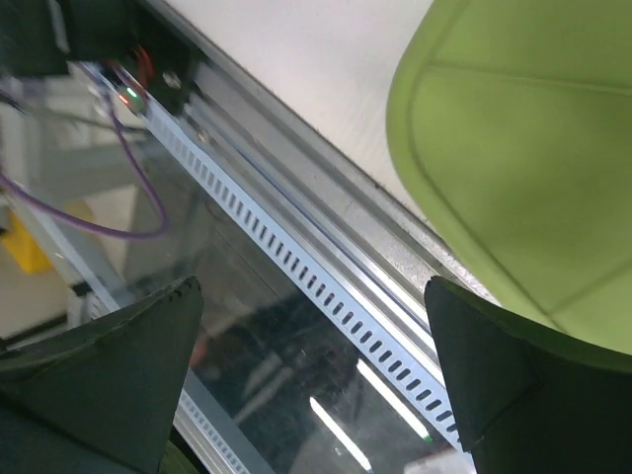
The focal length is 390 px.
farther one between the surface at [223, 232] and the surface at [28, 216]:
The surface at [28, 216]
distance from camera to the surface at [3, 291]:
70.8 inches
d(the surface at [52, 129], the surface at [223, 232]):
14.4 inches
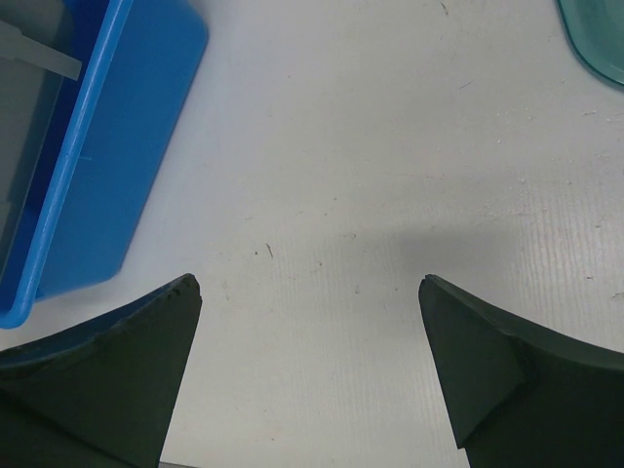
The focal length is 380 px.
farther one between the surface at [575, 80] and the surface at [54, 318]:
The surface at [54, 318]
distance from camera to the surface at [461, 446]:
4.4 inches
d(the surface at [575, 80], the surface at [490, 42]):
2.7 inches
